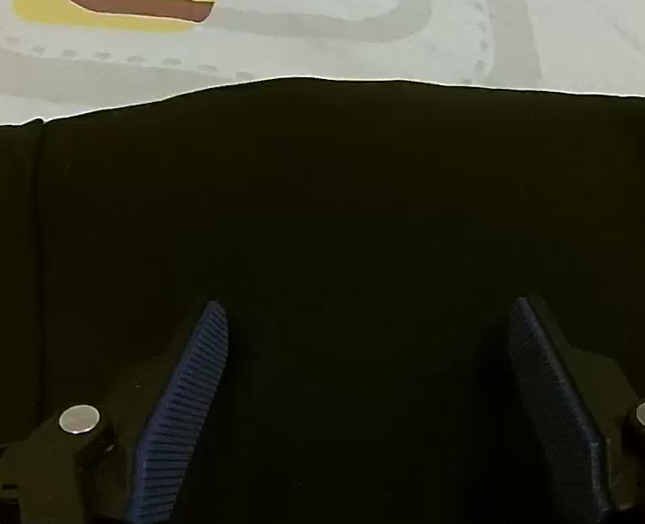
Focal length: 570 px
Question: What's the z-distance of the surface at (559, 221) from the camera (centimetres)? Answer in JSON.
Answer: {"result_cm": 14.4}

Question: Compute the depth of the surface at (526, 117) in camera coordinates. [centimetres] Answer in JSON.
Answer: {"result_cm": 15.6}

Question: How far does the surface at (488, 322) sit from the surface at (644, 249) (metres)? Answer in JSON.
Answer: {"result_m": 0.061}

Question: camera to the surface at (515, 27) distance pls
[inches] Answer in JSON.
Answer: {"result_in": 7.8}

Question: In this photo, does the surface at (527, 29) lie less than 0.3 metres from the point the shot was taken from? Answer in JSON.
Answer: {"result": true}

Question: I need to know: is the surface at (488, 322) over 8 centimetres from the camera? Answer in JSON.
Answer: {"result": true}

